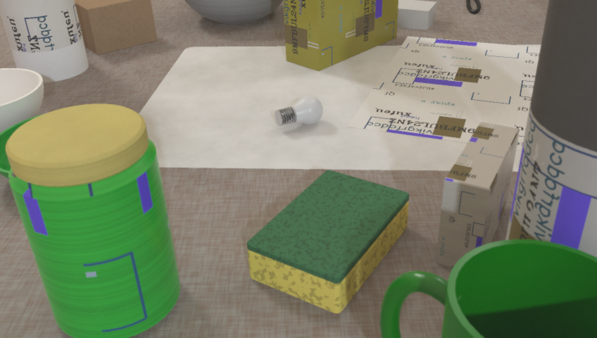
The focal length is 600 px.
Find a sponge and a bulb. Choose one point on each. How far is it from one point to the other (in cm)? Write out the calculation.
Sponge: at (329, 239), depth: about 40.5 cm
Bulb: at (300, 112), depth: about 60.6 cm
Difference in the image plane: about 10.7 cm
Depth difference = 60.6 - 40.5 = 20.1 cm
Total distance = sqrt(difference in the image plane^2 + depth difference^2) = sqrt(10.7^2 + 20.1^2) = 22.8 cm
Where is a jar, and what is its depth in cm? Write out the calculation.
Pixel: (96, 219)
Edges: (30, 244), (164, 199)
Apparent size = sqrt((164 - 30)^2 + (244 - 199)^2) = 141 px
Physical size: about 7.9 cm
Depth = focal length * physical size / apparent size = 600 * 7.9 / 141 = 33.6 cm
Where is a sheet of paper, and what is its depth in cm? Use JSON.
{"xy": [451, 89], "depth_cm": 68.9}
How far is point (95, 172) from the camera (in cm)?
31.5
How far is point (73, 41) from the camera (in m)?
0.754
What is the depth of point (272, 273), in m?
0.404
